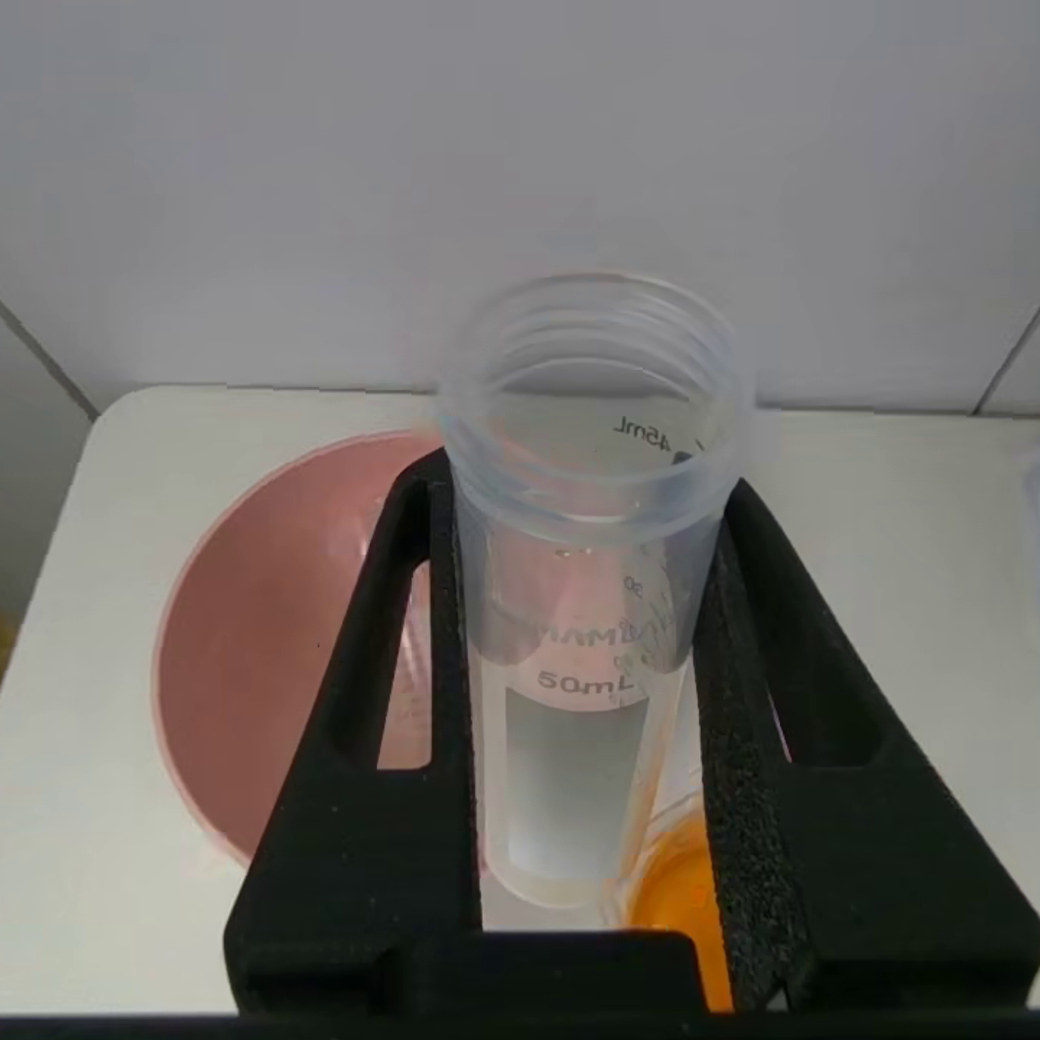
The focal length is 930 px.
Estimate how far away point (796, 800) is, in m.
0.07
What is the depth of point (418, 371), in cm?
39.9
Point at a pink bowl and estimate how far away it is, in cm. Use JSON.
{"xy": [269, 572], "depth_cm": 32.9}
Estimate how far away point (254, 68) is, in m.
0.26
